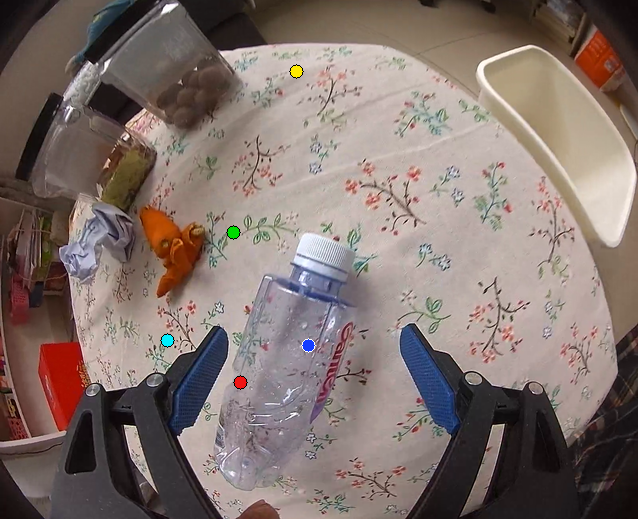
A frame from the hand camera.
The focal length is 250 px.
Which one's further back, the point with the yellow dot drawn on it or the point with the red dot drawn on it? the point with the yellow dot drawn on it
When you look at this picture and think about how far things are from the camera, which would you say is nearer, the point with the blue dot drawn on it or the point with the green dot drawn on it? the point with the blue dot drawn on it
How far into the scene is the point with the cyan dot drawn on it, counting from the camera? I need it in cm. 19 centimetres
